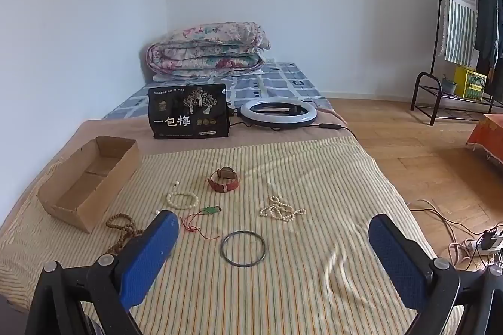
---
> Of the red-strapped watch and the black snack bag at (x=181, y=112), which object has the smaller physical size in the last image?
the red-strapped watch
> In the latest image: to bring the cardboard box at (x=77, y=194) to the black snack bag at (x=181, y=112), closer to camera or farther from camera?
farther
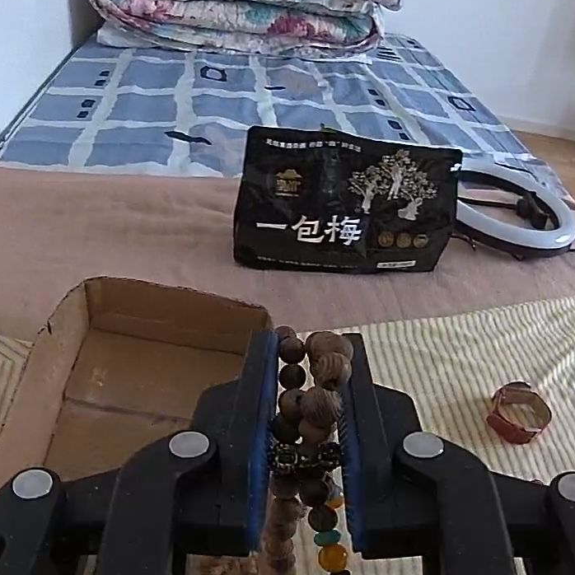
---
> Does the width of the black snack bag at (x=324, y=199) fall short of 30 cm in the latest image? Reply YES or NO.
YES
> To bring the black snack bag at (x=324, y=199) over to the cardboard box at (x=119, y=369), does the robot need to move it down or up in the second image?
down
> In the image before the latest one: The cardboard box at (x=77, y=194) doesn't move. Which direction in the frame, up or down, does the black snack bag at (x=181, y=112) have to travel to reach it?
down
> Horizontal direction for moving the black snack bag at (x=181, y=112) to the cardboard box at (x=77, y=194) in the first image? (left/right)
left
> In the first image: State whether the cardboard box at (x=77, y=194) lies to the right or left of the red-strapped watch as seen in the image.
left
